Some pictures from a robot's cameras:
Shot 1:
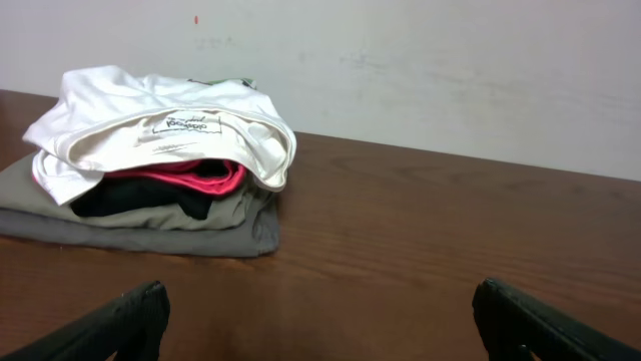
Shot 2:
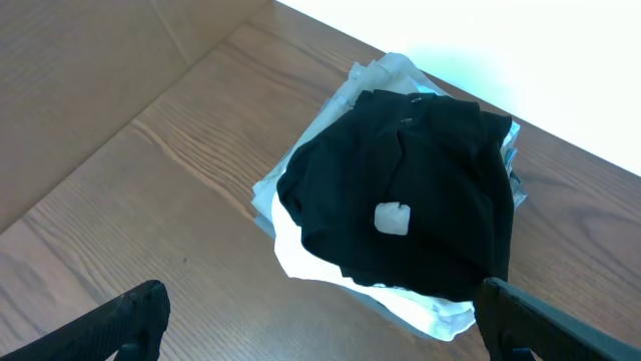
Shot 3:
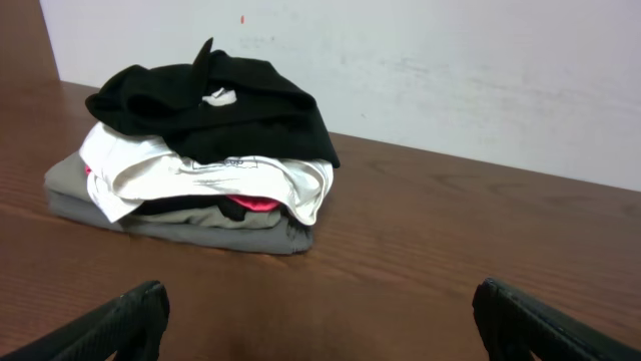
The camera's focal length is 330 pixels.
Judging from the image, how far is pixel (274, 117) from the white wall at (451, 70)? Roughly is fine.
approx 39 cm
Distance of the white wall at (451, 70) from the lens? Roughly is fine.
It's roughly 55 cm from the lens.
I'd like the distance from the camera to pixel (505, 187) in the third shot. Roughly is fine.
Roughly 55 cm from the viewpoint.
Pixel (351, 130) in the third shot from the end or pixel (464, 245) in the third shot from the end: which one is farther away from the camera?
I think pixel (351, 130) in the third shot from the end.
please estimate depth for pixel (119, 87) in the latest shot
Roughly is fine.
Approximately 30 cm.
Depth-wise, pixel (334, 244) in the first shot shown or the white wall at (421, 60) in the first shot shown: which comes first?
It's pixel (334, 244) in the first shot shown.
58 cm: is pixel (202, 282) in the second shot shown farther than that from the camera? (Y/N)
N
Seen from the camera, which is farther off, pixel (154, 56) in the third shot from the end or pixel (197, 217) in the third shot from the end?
pixel (154, 56) in the third shot from the end
